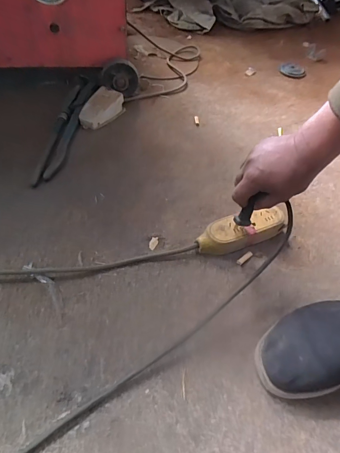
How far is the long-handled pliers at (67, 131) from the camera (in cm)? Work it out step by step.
Edges: (85, 76), (36, 187)
Actual size across the line of sight ~ 27.3 cm
Size in the image = sqrt((85 - 36)**2 + (187 - 76)**2) = 121 px
Focal length ~ 330 px
Depth = focal length * actual size / size in the image = 330 * 27.3 / 121 = 74.5 cm
